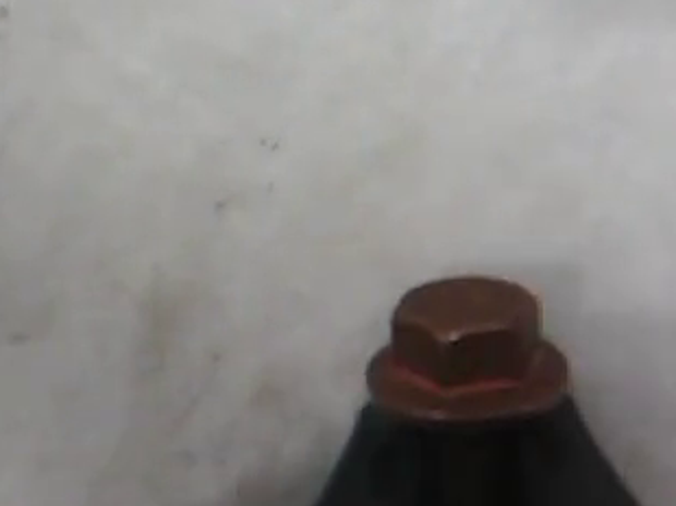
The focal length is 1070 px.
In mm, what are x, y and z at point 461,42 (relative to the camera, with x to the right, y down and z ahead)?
(12, -20, 101)

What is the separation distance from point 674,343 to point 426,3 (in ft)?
0.143

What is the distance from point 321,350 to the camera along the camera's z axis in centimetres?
11.2

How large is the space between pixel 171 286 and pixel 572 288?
40 mm

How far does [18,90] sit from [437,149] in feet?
0.132

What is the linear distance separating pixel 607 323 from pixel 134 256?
4.8cm

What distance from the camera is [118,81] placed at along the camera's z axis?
104mm

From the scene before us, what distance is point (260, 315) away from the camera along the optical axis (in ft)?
0.363

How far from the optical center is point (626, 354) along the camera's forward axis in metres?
0.110

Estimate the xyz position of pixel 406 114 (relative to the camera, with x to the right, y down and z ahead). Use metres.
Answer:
(0.007, -0.014, 0.104)

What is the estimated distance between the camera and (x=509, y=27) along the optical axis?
0.330 feet

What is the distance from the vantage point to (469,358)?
9.6cm

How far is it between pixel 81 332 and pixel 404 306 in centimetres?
3.4

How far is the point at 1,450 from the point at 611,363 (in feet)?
0.207

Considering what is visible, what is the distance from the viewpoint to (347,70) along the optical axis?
10.3 cm

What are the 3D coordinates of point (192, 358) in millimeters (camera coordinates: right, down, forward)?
(-14, 11, 113)

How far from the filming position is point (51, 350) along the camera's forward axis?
4.45 inches

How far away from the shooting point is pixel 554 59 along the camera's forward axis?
0.101m
